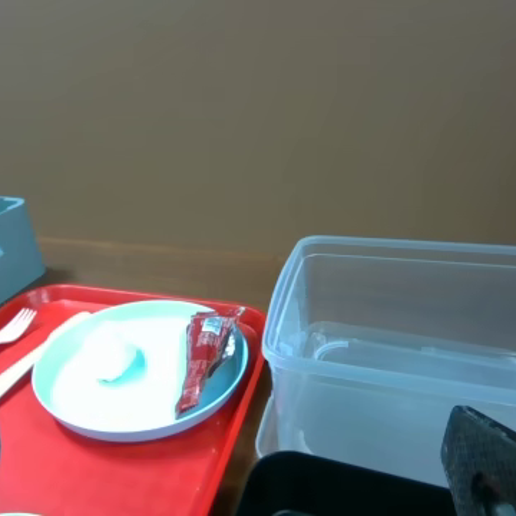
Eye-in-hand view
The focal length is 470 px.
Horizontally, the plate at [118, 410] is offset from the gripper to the left.
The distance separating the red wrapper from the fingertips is 33.6 cm.
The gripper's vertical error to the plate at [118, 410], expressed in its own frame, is 19.1 cm down.
